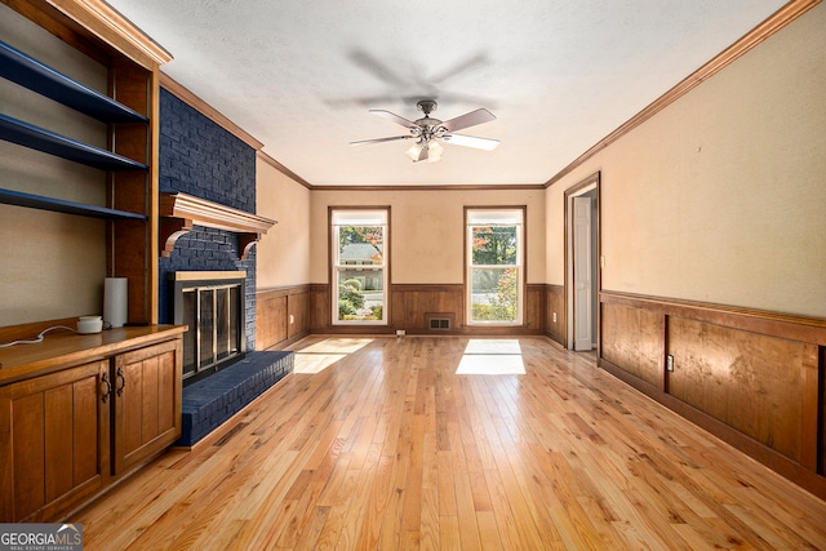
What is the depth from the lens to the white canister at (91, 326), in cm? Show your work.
Opposite edges: (76, 325), (102, 325)
Physical size across the view: about 14.7 cm
Size in the image = 102 - 76 = 26 px
Focal length: about 400 px
Distance from the camera = focal length * physical size / size in the image = 400 * 14.7 / 26 = 226.2 cm
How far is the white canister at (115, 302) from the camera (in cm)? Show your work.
Opposite edges: (115, 277), (115, 328)
Physical size across the view: about 31.2 cm
Size in the image = 328 - 277 = 51 px
Distance from the camera = focal length * physical size / size in the image = 400 * 31.2 / 51 = 244.7 cm
